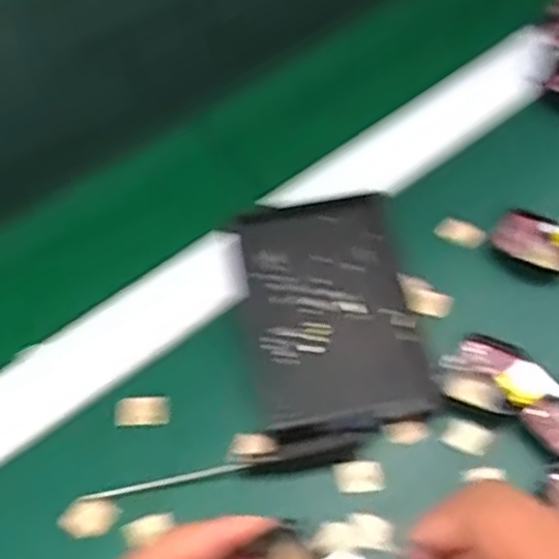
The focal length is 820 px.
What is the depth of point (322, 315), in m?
0.43
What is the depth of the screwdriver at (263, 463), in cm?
40.3
